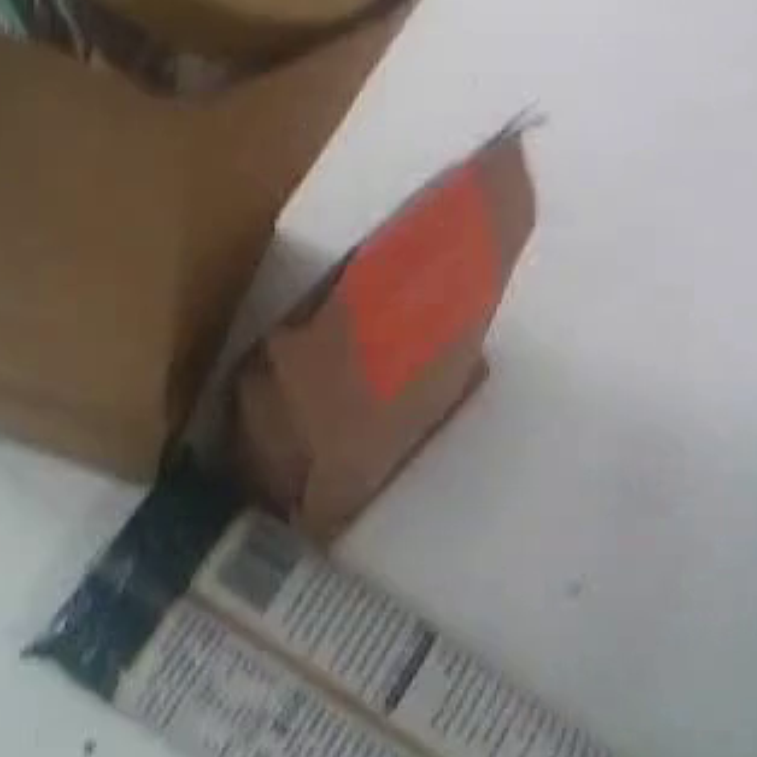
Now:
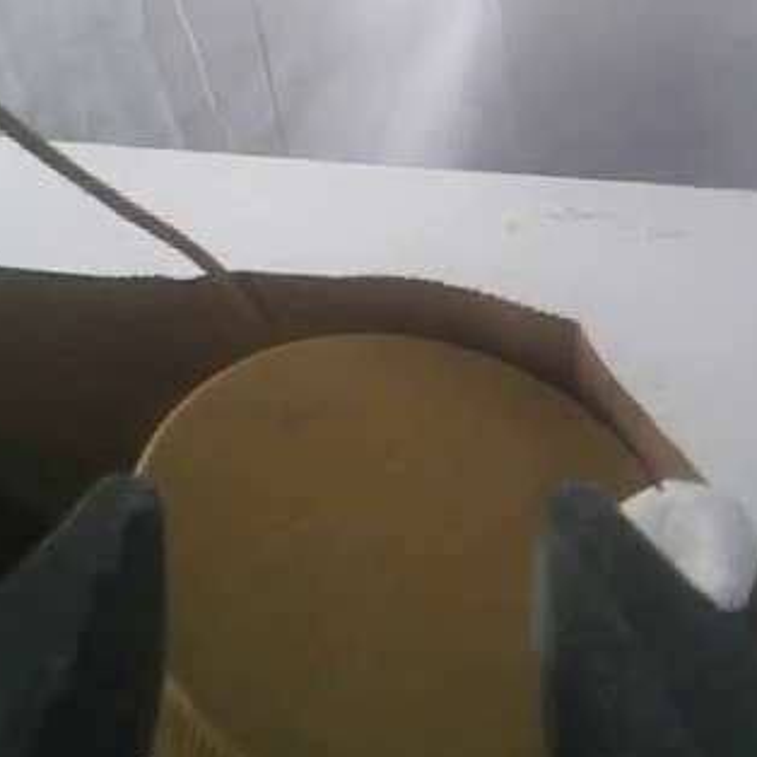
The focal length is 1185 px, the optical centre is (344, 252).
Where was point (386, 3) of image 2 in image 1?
out of view
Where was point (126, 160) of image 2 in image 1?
out of view
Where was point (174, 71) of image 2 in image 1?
out of view
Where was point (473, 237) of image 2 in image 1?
out of view
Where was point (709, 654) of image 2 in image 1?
on the gripper
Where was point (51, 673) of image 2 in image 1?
on the gripper
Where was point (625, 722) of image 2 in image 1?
on the gripper
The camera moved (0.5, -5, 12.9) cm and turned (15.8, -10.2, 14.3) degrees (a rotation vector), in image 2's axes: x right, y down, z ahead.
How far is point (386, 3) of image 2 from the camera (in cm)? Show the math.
In image 1: out of view, so can't triangulate
Estimated depth ≈ 69.7 cm
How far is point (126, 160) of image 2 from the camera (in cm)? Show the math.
In image 1: out of view, so can't triangulate
Estimated depth ≈ 71.7 cm
